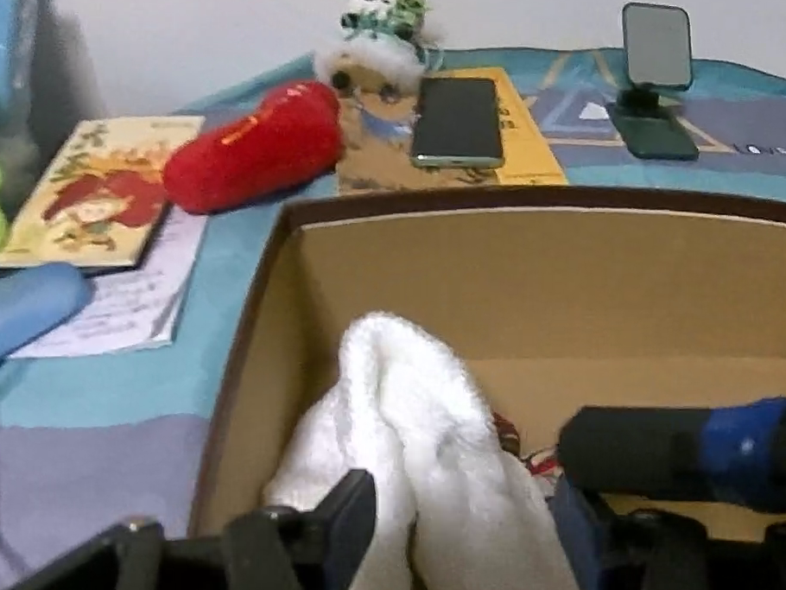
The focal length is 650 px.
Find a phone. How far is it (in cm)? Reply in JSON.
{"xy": [459, 121], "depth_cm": 54.0}
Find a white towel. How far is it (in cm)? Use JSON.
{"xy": [411, 445], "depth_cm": 21.9}
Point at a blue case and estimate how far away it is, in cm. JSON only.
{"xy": [1, 337], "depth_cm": 35.1}
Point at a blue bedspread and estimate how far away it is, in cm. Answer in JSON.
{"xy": [31, 445], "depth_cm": 31.2}
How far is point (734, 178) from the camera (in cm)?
53.5
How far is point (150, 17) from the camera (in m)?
0.538
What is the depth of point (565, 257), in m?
0.326
